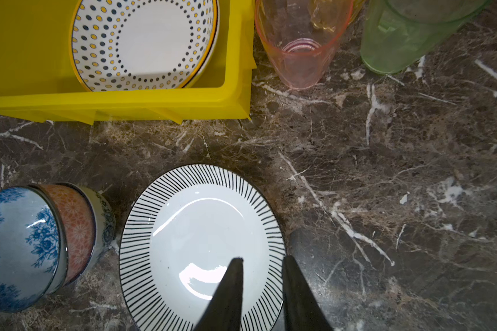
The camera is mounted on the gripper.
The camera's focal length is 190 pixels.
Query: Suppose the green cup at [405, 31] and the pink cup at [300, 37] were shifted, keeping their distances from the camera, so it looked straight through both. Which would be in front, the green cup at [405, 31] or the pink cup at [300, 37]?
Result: the green cup
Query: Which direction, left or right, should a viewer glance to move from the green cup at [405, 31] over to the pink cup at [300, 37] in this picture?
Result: left
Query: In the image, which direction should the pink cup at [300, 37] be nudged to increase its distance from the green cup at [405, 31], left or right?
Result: left
